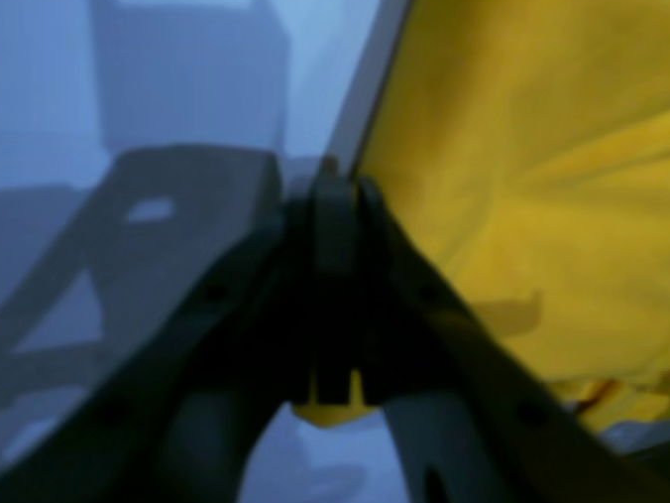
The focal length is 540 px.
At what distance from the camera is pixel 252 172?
0.129 m

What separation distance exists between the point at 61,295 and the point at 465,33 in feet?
0.370

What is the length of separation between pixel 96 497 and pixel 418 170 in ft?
0.324

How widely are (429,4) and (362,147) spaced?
36 millimetres

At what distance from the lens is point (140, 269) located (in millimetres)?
132

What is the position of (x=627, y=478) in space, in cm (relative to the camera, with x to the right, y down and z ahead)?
(3.1, 2.4, 5.8)

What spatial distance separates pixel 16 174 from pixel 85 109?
20 millimetres

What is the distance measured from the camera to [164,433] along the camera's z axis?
0.201 feet

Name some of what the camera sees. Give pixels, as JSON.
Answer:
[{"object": "T-shirt", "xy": [656, 164]}]

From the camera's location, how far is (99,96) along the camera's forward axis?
109 mm

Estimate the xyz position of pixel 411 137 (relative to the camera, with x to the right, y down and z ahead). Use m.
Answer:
(0.018, -0.027, 0.129)

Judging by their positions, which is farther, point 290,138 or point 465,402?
point 290,138

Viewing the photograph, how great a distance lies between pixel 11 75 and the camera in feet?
0.334

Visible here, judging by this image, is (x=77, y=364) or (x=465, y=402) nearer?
(x=465, y=402)

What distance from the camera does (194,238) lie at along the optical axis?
133 millimetres

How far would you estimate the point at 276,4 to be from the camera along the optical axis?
11.1cm

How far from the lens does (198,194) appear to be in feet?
0.417
